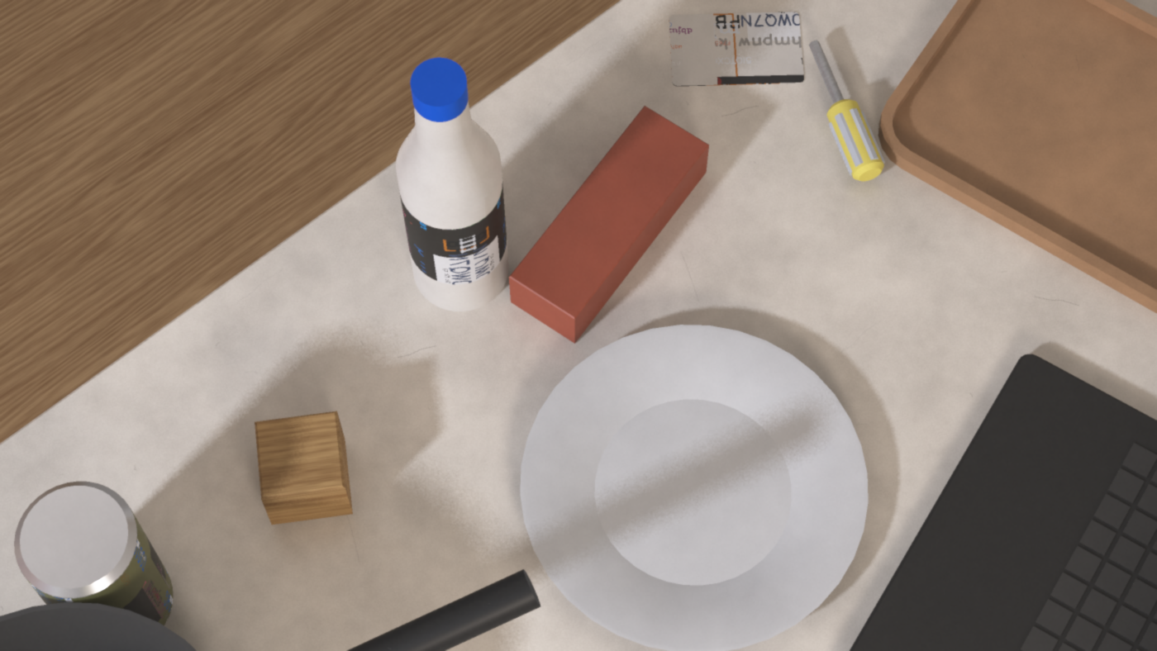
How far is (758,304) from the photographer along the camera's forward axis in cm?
136.1

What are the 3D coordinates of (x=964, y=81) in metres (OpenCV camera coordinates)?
(0.251, -0.159, 1.422)

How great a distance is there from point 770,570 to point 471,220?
0.886ft

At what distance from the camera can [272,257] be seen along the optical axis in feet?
4.512

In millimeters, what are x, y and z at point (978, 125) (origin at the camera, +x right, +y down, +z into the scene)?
(258, -129, 1409)

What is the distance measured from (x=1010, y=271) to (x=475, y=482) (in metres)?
0.361

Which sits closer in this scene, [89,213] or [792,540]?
[792,540]

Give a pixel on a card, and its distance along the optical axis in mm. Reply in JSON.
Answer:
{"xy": [735, 49], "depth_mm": 1435}

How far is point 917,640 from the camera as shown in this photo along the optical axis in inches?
49.68

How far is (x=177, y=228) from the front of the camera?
216.7 cm

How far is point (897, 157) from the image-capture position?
1.392 m

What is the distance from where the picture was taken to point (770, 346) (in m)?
1.332

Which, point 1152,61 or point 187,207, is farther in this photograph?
point 187,207

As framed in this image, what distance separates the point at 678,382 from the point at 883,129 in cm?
21.9

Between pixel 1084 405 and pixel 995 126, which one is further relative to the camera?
pixel 995 126

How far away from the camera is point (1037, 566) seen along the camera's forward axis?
1280 mm

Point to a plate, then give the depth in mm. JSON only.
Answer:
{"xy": [693, 488], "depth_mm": 1308}

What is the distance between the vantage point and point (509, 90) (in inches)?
56.05
